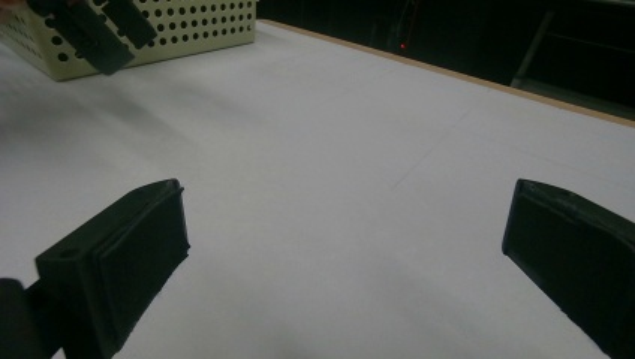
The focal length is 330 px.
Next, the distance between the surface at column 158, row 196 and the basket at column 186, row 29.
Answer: 392 millimetres
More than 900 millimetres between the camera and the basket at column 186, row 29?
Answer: no
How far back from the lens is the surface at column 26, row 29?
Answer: 303 millimetres
